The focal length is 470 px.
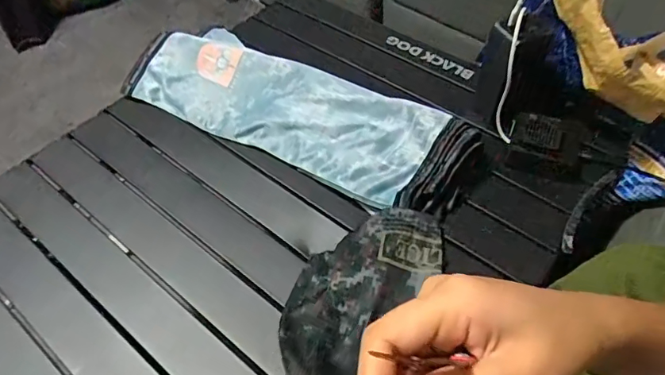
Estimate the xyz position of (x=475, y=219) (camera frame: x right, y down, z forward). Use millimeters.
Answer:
(164, 37, 535)

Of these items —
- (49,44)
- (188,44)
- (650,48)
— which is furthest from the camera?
(49,44)

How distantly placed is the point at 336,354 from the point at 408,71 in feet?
1.537

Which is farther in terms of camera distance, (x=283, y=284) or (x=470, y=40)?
(x=470, y=40)

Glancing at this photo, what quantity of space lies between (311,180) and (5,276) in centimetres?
35.1

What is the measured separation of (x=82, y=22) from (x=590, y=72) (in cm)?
160.9

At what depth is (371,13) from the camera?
1194 mm

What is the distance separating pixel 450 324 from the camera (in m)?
0.193

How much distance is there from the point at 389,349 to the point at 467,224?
36.7 cm

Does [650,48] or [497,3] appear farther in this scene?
[497,3]

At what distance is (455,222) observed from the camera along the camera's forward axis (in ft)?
1.749

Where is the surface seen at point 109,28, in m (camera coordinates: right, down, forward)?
(-0.790, -0.560, 1.650)

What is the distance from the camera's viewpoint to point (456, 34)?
3.544 feet

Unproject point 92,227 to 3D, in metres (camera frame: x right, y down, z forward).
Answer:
(-0.277, 0.046, 0.538)

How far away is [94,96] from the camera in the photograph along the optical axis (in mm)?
1256

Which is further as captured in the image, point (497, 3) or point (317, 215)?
point (497, 3)

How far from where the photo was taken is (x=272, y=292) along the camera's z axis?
0.490 meters

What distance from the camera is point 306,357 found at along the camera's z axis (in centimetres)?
40.5

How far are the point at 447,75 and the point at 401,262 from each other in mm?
348

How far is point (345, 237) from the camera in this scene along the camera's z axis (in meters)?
0.517

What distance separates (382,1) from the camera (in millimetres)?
1149

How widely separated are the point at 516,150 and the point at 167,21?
1503 mm

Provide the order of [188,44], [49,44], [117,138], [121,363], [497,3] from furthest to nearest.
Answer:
[49,44] > [497,3] > [188,44] > [117,138] > [121,363]
